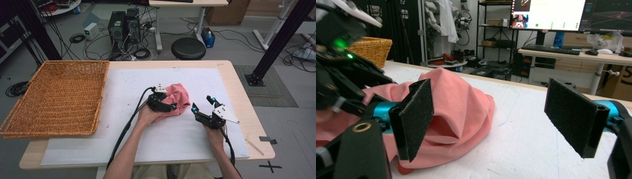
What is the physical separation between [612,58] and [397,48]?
1931 millimetres

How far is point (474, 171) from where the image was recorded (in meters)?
0.160

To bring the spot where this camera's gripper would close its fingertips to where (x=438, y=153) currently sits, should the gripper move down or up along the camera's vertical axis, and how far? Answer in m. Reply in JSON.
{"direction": "down", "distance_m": 0.057}

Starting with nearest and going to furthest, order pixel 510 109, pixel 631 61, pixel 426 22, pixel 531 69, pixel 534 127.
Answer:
pixel 534 127, pixel 510 109, pixel 631 61, pixel 531 69, pixel 426 22

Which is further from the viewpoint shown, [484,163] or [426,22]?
[426,22]

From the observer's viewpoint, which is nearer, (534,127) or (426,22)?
(534,127)

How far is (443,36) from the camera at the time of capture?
8.332 feet

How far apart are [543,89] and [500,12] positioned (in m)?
2.887

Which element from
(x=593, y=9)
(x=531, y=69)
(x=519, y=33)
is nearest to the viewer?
(x=593, y=9)

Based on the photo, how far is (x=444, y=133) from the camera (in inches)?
6.38

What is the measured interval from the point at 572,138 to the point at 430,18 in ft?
8.526

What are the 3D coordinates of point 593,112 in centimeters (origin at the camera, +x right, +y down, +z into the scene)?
(5.3, 1.0, 7.0)

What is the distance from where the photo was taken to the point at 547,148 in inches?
7.59

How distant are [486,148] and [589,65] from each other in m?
1.872

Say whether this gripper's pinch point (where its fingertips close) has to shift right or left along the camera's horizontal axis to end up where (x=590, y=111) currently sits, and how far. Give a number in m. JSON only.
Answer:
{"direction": "right", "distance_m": 0.044}

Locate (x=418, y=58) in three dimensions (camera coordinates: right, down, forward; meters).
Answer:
(-0.732, -0.418, 2.153)

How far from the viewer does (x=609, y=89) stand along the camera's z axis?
160.2 cm

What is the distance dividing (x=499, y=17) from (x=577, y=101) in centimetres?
316.0

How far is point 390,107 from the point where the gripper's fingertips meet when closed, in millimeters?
60

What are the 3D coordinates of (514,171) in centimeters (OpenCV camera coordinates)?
(4.1, 8.2, 16.1)

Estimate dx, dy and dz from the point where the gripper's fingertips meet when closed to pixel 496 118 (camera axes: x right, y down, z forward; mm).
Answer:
(26, 36, 141)

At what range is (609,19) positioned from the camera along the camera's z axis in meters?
1.244

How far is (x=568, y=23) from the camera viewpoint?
1.377m

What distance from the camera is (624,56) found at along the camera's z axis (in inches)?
43.30

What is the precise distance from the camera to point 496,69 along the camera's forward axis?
1802mm

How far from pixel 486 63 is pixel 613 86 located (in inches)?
70.46

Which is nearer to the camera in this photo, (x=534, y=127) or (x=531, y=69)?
(x=534, y=127)
